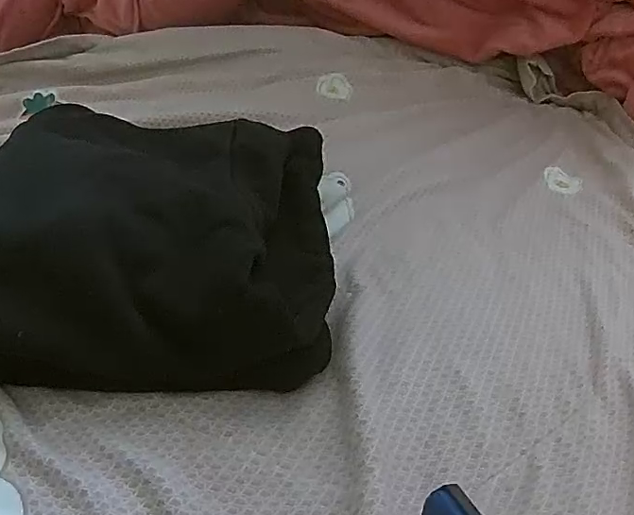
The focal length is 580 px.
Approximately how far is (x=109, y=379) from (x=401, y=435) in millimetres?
122

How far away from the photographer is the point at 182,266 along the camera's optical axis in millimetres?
238

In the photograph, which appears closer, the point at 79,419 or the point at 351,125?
the point at 79,419

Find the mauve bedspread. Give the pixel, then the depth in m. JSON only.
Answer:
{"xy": [476, 369], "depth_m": 0.255}

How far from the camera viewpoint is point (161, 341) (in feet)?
0.737

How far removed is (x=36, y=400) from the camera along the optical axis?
0.720ft

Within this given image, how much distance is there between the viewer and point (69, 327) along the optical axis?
22.0cm

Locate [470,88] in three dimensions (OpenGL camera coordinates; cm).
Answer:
(16.2, 17.4, -56.9)

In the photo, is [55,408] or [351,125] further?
[351,125]

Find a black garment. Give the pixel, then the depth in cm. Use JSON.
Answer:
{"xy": [136, 266], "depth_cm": 23.4}

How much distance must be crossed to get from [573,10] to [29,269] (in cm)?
54.5

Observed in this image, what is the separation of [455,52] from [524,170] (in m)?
0.227

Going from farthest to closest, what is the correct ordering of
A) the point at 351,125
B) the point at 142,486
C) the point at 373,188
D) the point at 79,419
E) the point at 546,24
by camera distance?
1. the point at 546,24
2. the point at 351,125
3. the point at 373,188
4. the point at 79,419
5. the point at 142,486

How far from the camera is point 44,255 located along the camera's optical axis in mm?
226

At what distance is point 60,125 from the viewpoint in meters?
0.360

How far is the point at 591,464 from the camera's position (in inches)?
8.21

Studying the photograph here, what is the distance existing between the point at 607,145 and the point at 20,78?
594mm

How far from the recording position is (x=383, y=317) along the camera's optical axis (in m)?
0.284

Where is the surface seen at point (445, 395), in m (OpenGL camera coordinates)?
(0.056, -0.057, -0.239)
